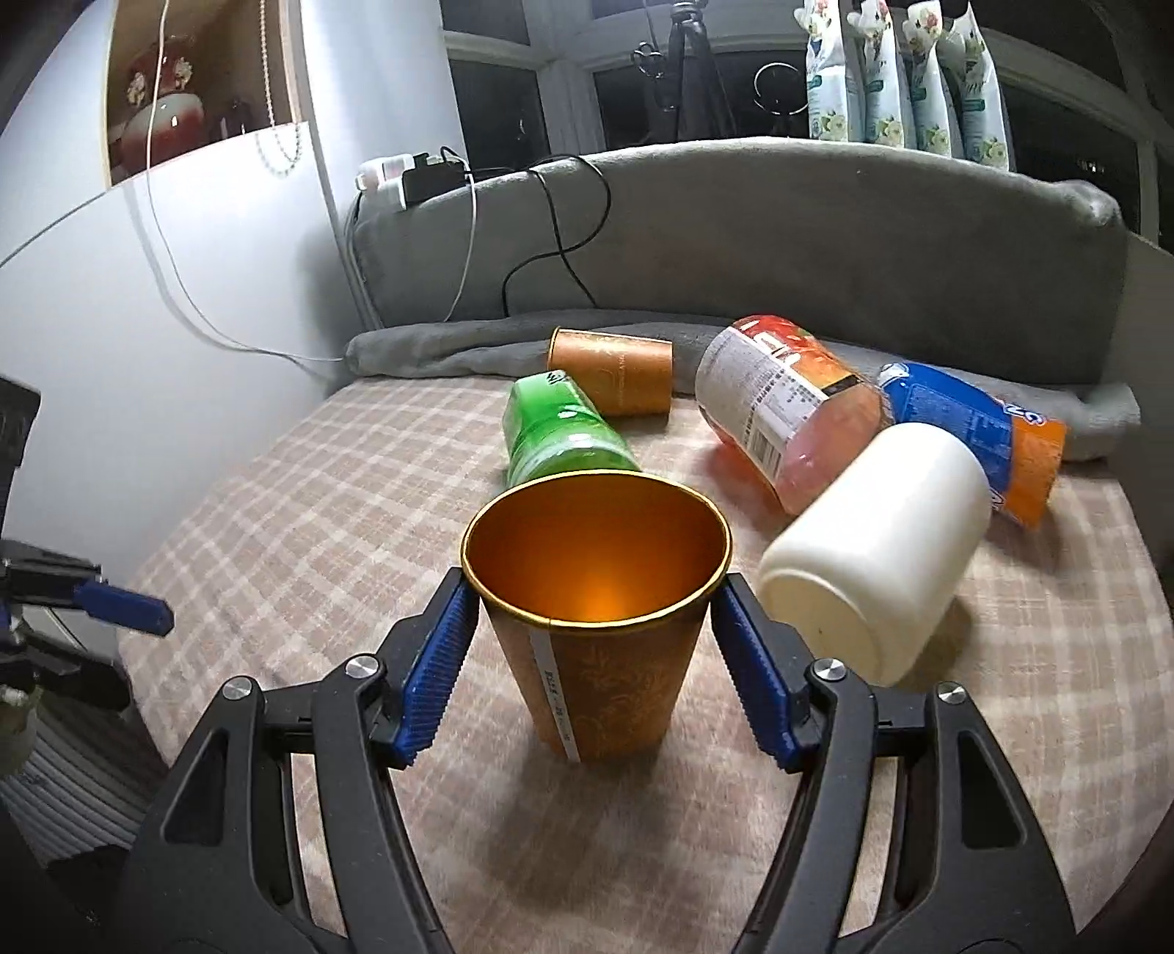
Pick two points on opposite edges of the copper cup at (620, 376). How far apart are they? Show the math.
Actual span ≈ 8.5 cm
Endpoints: (548, 368), (672, 382)
Span in the image = sqrt((672 - 548)^2 + (382 - 368)^2) = 125 px
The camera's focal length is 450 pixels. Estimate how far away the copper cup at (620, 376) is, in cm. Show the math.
Distance from the camera = focal length * actual span / span in the image = 450 * 8.5 / 125 = 30.6 cm
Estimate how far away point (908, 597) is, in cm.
10.7
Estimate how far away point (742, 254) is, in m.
0.31
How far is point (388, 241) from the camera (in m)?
0.47
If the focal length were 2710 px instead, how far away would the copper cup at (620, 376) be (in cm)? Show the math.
Distance from the camera = focal length * actual span / span in the image = 2710 * 8.5 / 125 = 184.3 cm
